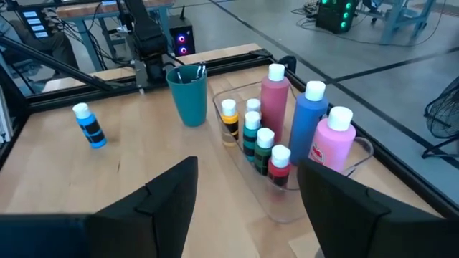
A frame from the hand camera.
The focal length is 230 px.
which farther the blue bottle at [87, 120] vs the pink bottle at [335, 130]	The blue bottle.
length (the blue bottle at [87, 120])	103 mm.
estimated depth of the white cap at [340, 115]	296 mm.
